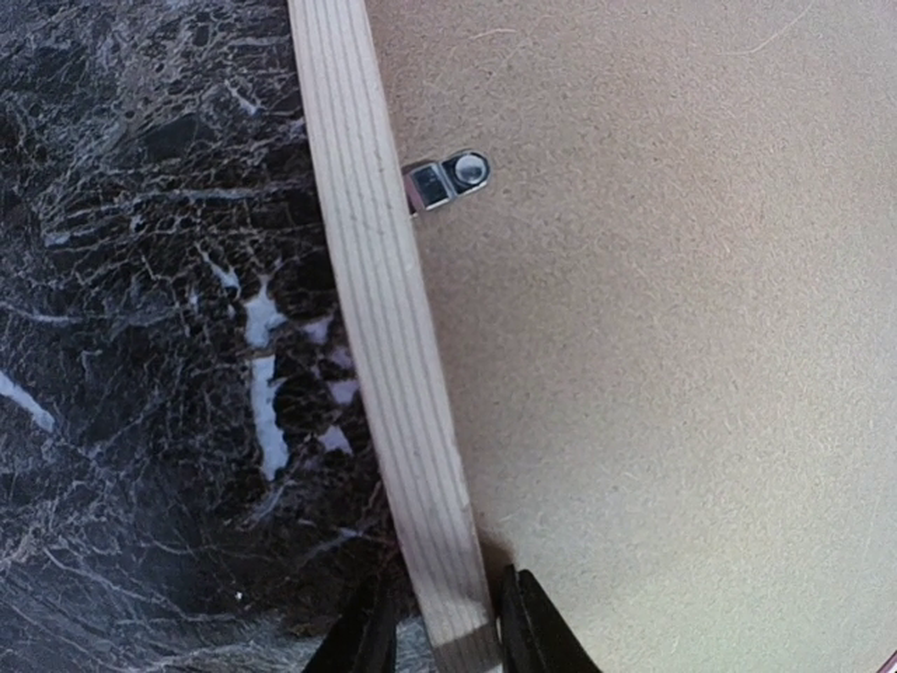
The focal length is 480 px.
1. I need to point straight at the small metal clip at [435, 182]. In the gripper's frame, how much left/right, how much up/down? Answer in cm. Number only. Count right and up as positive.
[-0.3, 7.8]
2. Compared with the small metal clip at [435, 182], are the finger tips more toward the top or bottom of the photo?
Bottom.
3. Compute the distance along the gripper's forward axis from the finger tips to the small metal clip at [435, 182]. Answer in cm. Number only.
3.5
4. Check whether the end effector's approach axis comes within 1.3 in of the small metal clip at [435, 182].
No.
